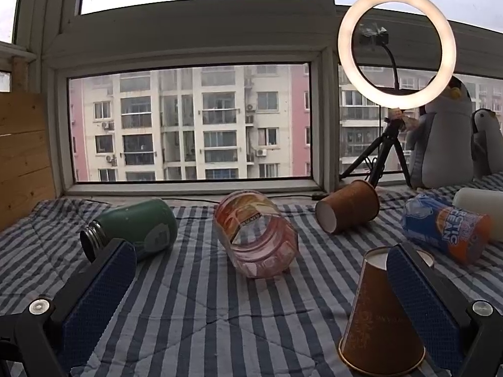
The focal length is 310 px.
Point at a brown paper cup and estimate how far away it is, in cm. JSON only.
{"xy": [353, 205], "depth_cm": 45.1}
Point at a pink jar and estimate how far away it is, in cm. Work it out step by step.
Location: (261, 243)
Opposite edges: (228, 255), (280, 213)
Apparent span = √((280 − 228)² + (255 − 213)²) = 67 px
Actual span ≈ 7.4 cm
Depth = focal length × actual span ÷ apparent span = 310 × 7.4 ÷ 67 = 34.2 cm
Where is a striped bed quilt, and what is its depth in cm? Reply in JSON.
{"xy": [201, 342], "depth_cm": 22.3}
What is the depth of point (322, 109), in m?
0.717
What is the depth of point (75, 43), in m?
0.632
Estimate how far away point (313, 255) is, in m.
0.386
